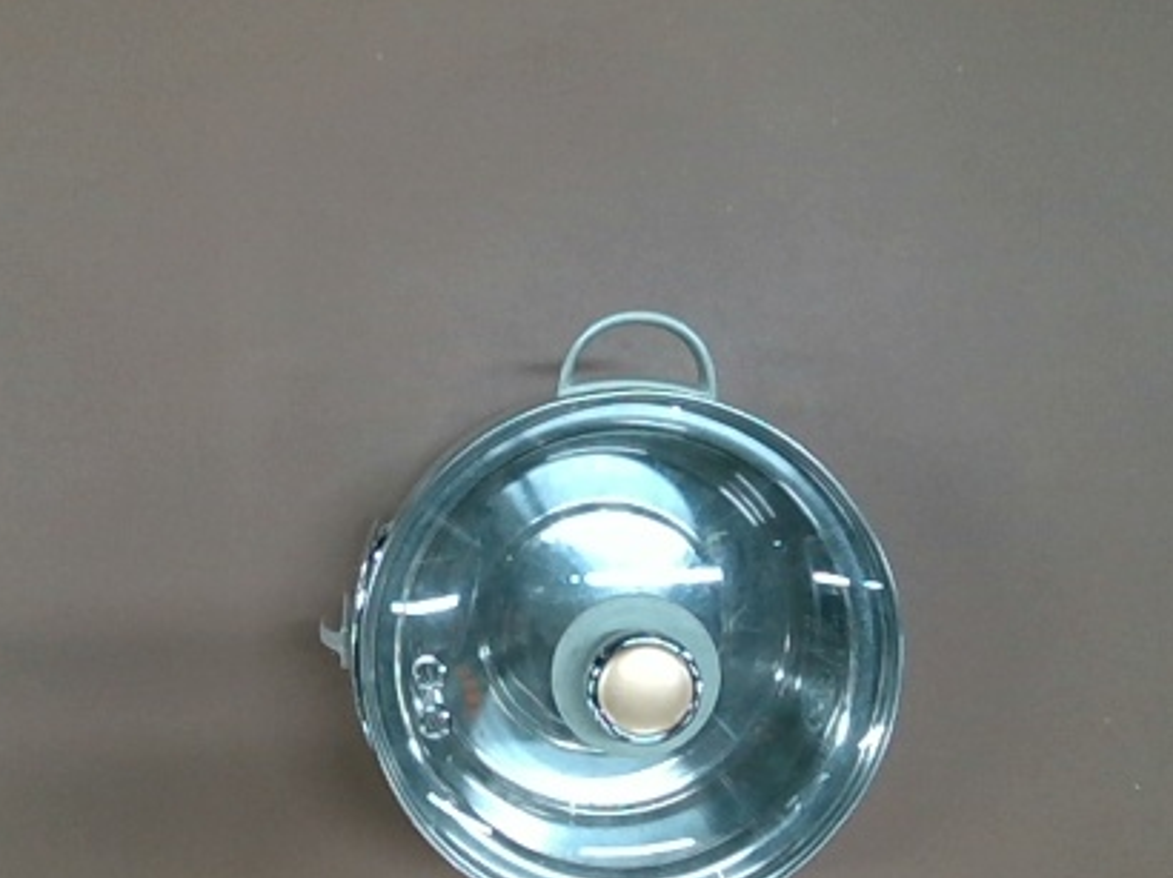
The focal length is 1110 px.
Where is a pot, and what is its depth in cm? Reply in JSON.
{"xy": [630, 670], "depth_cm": 44.7}
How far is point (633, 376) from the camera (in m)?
0.61
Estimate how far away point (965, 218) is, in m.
0.60
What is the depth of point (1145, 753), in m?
0.61
